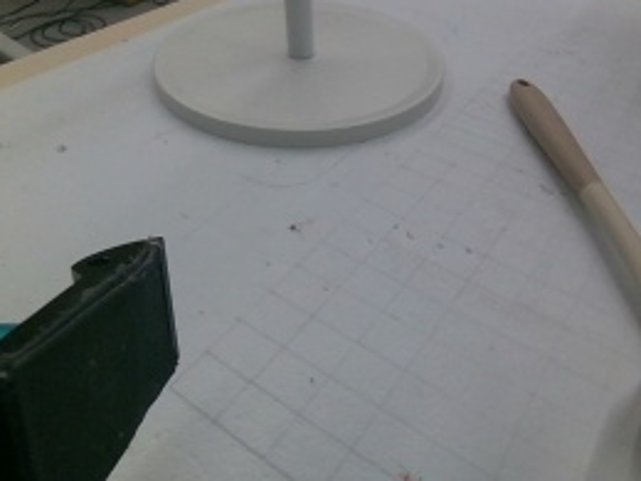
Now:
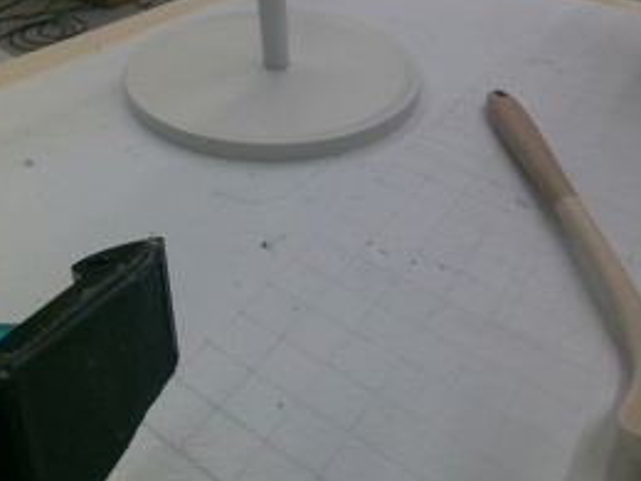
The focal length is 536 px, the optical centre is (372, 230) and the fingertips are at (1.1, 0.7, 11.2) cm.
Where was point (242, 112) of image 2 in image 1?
[268, 100]
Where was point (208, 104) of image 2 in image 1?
[234, 93]
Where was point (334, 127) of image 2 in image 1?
[359, 114]
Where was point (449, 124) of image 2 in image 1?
[473, 113]
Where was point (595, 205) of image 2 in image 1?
[620, 192]
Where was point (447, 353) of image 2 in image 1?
[474, 333]
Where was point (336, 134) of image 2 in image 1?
[361, 122]
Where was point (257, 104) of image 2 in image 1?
[283, 93]
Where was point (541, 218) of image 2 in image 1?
[565, 204]
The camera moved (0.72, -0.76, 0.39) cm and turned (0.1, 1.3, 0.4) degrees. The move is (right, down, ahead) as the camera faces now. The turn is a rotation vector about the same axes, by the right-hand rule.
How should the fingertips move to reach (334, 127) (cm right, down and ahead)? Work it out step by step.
In image 1: (359, 114)
Lens distortion: small, but there's too little parallax to triangulate reliably
Estimated depth ≈ 33.0 cm
Right of the camera = (x - centre x) · depth / focal length = (334 - 372) · 33.0 / 536 = -2.3 cm
Down from the camera = (y - centre y) · depth / focal length = (127 - 230) · 33.0 / 536 = -6.3 cm
Offset = (right, down, depth) - fingertips = (-2.3, -6.3, 33.0) - (1.1, 0.7, 11.2) = (-3.4, -7.0, 21.8) cm
Between the fingers? no
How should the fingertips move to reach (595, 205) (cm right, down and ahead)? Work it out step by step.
In image 1: (620, 192)
Lens distortion: small
Without the rotation = (620, 192) rotated by (-0.1, -1.3, -0.4) degrees = (605, 192)
Shift in y = 192 - 205 = -13 px
Pixels from centre = 192 - 230 = -38 px
Depth = (focal length · move down - pixels from centre · move ahead) / shift = (536 · (-0.76) - (-38) · 0.39) / (-13) = (-407.36 - (-14.82)) / (-13) = -392.54 / (-13) = 30.2 cm
Right of the camera = (x - centre x) · depth / focal length = (595 - 372) · 30.2 / 536 = 12.6 cm
Down from the camera = (y - centre y) · depth / focal length = (205 - 230) · 30.2 / 536 = -1.4 cm
Offset = (right, down, depth) - fingertips = (12.6, -1.4, 30.2) - (1.1, 0.7, 11.2) = (11.5, -2.1, 19.0) cm
Between the fingers? no
